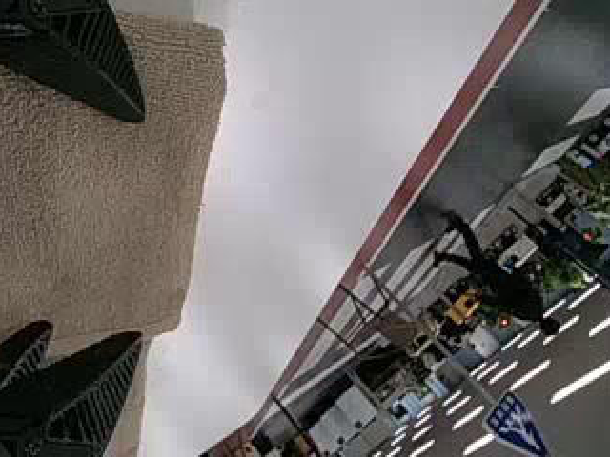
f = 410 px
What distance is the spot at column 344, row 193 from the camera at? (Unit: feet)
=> 1.4 feet
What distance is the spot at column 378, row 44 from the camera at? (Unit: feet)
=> 0.9 feet
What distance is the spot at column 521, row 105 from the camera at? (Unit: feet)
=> 11.8 feet
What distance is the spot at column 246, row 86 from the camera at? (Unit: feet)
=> 0.8 feet
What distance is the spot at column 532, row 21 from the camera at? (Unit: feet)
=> 8.4 feet
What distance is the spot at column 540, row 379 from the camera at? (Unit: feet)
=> 23.7 feet
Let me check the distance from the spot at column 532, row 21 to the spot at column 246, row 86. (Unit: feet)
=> 9.9 feet
